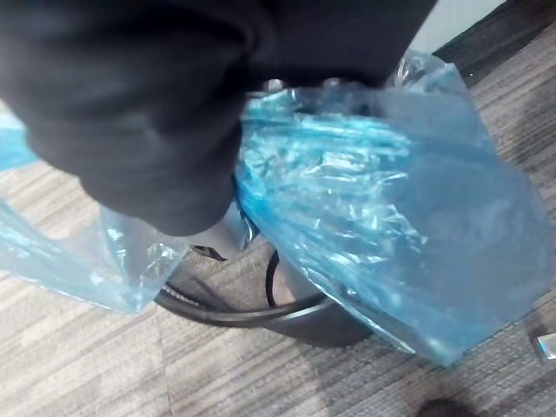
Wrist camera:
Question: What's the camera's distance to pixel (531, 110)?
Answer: approximately 419 mm

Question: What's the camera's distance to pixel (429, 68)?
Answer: approximately 92 mm

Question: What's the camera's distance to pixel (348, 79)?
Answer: approximately 71 mm

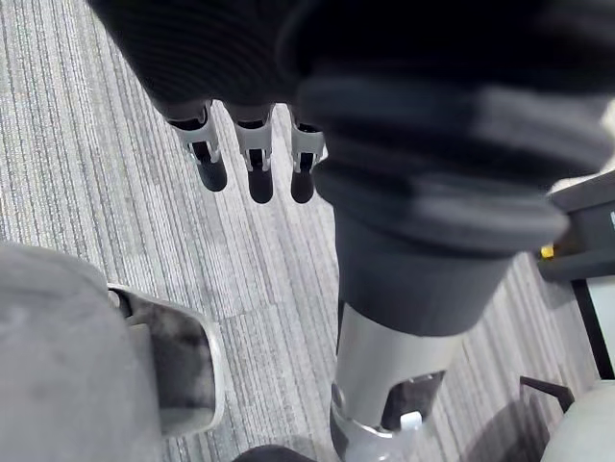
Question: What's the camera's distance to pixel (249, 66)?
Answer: approximately 62 mm

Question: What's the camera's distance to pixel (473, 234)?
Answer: approximately 54 mm

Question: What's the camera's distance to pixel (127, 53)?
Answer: approximately 66 mm

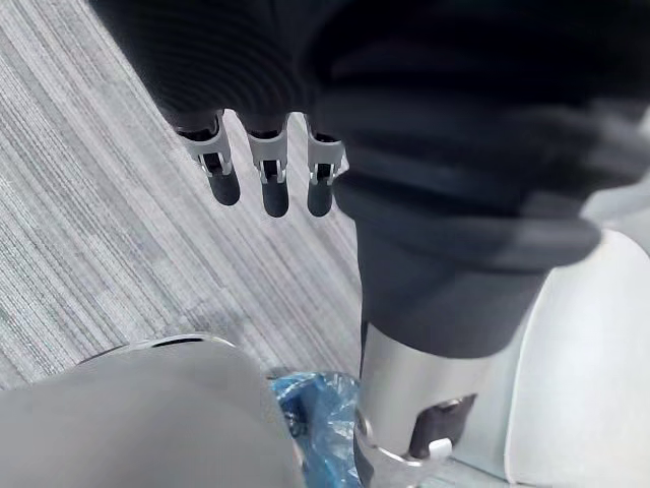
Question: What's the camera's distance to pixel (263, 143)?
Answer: approximately 134 mm

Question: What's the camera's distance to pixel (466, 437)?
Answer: approximately 509 mm

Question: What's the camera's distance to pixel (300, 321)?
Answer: approximately 654 mm

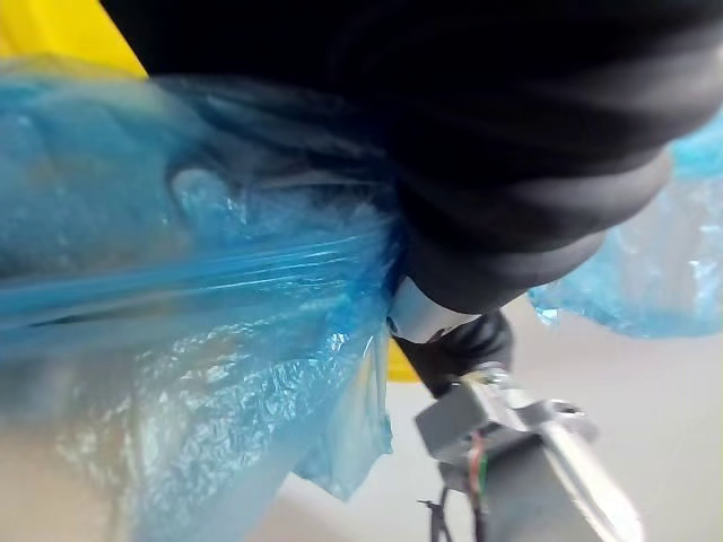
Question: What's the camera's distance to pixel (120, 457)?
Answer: approximately 146 mm

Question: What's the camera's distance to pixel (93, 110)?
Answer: approximately 102 mm

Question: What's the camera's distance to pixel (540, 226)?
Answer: approximately 75 mm

